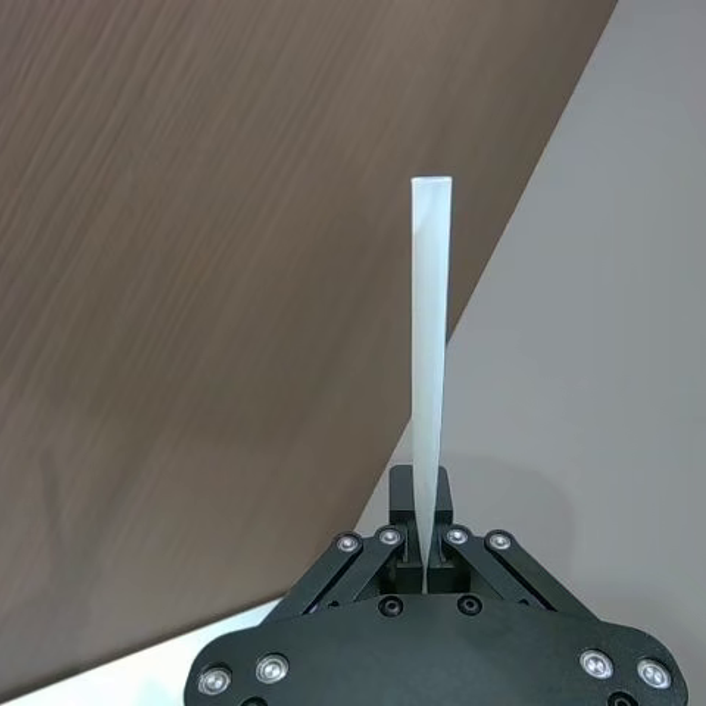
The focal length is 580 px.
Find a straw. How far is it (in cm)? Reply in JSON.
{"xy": [430, 383], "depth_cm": 15.0}
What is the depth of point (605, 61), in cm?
60.9
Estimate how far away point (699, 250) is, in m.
0.542
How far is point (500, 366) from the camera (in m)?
0.651
